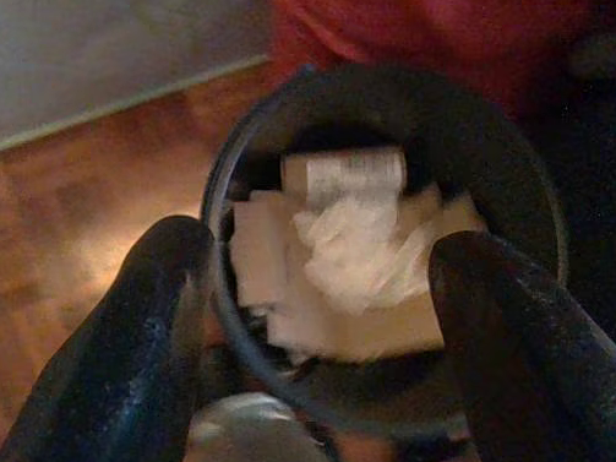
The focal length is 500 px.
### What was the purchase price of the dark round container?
The price of the container cannot be determined from the photo.

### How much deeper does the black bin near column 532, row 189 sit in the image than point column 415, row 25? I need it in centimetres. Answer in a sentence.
The black bin near column 532, row 189 sits deeper in the scene than point column 415, row 25, by 7.3 cm.

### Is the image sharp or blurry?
The image is blurry.

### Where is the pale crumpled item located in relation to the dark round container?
The pale crumpled item is inside the dark round container.

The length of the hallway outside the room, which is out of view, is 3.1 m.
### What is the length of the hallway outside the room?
The hallway outside the room is 3.1 m long.

